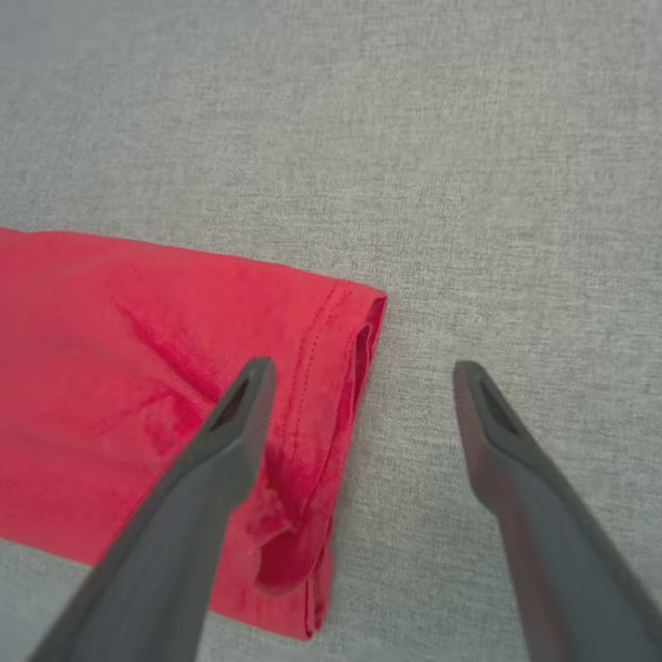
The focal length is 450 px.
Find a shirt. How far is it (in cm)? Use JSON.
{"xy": [36, 369], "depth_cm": 17.9}
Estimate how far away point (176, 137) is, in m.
0.21
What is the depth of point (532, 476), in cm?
7.5
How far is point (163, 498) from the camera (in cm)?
6.6
